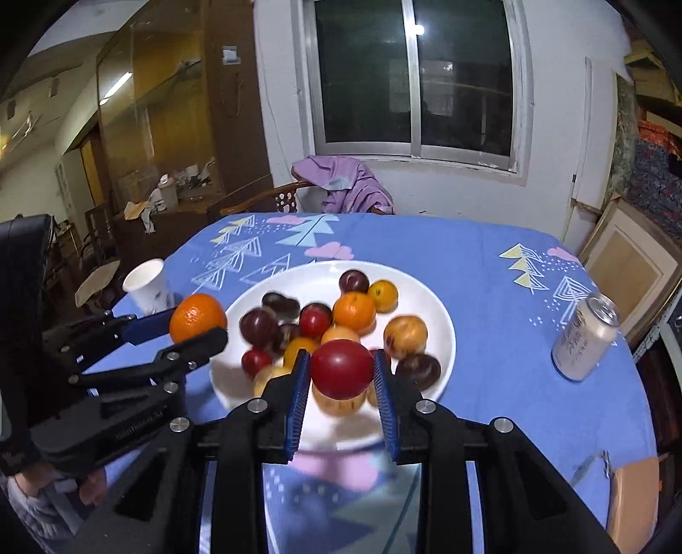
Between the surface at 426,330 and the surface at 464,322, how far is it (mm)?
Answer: It comes to 89 millimetres.
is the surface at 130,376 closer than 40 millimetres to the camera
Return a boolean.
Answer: false
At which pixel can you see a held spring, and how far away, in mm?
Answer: I can't find the held spring in this picture.
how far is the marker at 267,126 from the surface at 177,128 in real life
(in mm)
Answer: This photo doesn't show any marker.
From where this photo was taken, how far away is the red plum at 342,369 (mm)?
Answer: I'd estimate 120 millimetres.
